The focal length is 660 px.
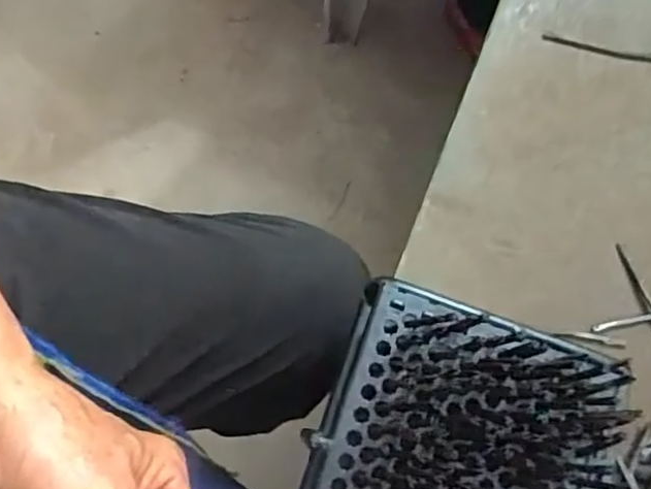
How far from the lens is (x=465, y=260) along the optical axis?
1.445ft

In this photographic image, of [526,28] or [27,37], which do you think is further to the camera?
[27,37]

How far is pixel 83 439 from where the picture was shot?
0.827ft

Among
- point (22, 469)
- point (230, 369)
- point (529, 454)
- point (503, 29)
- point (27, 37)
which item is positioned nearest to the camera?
point (22, 469)

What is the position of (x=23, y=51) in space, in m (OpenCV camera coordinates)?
(-0.476, -0.304, 1.026)

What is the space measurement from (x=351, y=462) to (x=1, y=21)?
0.978 meters

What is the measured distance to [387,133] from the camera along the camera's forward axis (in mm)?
1059

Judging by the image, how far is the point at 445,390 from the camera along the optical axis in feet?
1.108

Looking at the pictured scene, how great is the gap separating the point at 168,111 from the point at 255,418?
0.704 meters

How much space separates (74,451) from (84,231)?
0.185 meters

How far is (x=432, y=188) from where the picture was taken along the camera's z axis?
1.494ft

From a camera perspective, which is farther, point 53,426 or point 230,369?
point 230,369

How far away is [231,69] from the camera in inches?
42.02

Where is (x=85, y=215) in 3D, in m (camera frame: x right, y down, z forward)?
(-0.152, -0.019, 0.414)

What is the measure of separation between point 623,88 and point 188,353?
1.191ft

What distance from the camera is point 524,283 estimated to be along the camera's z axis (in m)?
0.439

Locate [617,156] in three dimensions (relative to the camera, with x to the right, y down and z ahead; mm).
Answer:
(207, -63, 472)

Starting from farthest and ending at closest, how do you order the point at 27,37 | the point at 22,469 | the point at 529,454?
the point at 27,37, the point at 529,454, the point at 22,469

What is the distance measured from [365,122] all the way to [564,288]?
668mm

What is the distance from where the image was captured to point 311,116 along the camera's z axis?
42.12 inches

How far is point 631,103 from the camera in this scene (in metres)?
0.484

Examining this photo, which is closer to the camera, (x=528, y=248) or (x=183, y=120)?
(x=528, y=248)

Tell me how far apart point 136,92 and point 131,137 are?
73mm
